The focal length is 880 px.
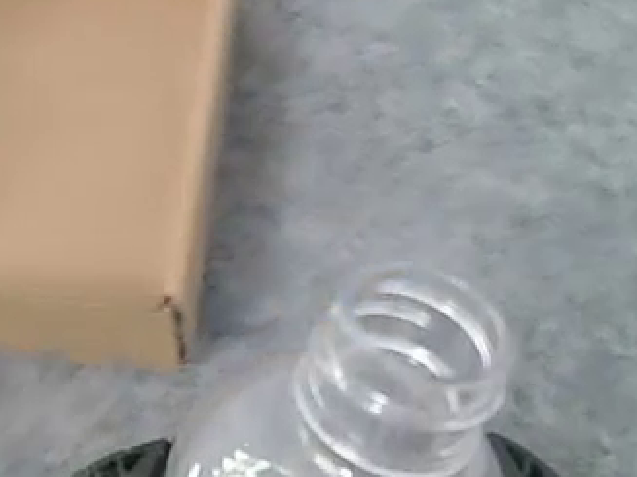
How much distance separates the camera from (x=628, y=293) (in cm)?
29.9

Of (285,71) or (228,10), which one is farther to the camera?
(285,71)

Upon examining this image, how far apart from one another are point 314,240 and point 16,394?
0.353 ft

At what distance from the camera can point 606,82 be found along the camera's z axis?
344mm

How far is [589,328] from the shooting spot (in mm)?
291

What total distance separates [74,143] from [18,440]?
106 millimetres

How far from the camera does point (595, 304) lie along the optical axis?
29.6cm

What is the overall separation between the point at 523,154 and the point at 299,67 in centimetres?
8.9

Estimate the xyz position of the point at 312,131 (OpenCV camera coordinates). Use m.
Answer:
(-0.002, -0.038, 0.320)

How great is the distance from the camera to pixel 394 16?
35.1 cm

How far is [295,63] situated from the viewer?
335mm

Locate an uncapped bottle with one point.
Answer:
(406, 366)

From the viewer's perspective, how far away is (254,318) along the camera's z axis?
28.2cm

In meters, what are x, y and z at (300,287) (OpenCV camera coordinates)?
(-0.006, 0.016, 0.289)

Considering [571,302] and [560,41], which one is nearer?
[571,302]

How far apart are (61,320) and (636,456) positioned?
178 mm

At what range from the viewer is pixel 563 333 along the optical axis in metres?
0.289
